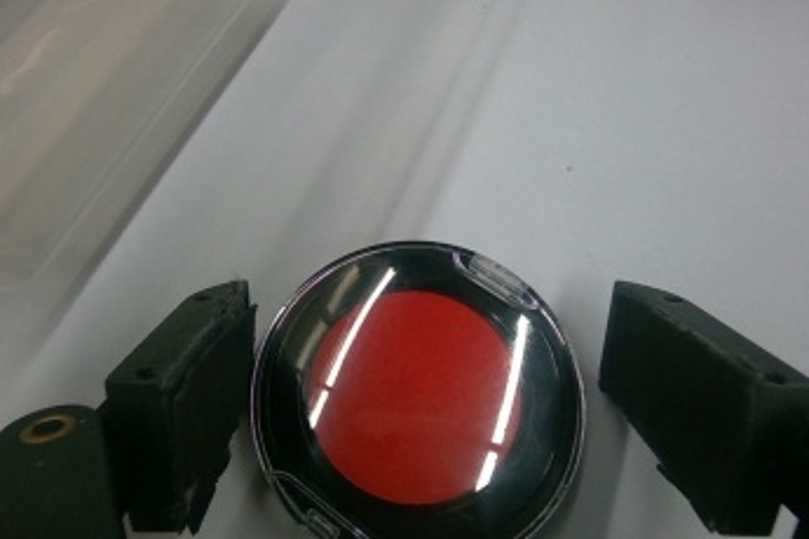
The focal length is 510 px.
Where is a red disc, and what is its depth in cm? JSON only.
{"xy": [411, 392], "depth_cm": 8.4}
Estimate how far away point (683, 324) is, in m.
0.073
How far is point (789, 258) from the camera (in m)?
0.119
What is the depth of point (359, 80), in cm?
14.1
